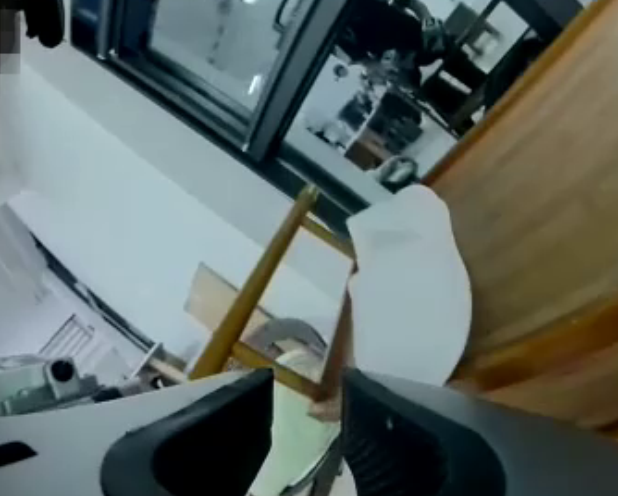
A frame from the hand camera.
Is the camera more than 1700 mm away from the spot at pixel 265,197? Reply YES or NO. NO
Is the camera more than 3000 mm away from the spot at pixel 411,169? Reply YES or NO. NO
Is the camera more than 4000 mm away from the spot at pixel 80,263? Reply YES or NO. NO
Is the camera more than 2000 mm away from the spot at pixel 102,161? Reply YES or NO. NO
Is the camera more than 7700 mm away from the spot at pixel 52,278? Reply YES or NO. NO
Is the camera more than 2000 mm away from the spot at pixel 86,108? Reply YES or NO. NO
